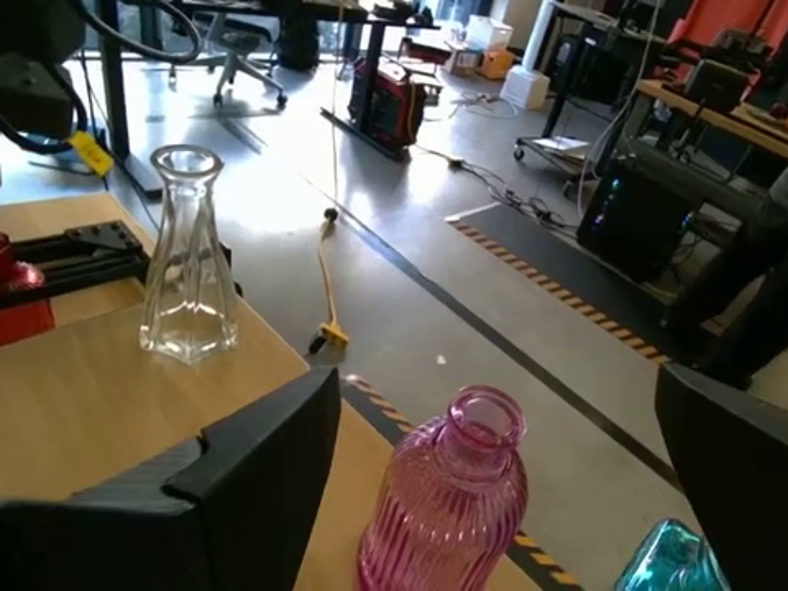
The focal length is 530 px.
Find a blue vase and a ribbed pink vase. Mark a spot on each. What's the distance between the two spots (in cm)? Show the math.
Blue vase: pixel (673, 565), depth ≈ 22.1 cm
Ribbed pink vase: pixel (453, 494), depth ≈ 20.1 cm
Difference across the image ≈ 9.9 cm
Depth difference = 22.1 − 20.1 = 2.0 cm
Total distance = √(difference across the image² + depth difference²) = √(9.9² + 2.0²) = 10.1 cm
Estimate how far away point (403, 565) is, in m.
0.224
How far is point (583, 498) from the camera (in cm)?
158.4
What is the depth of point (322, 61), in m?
3.901
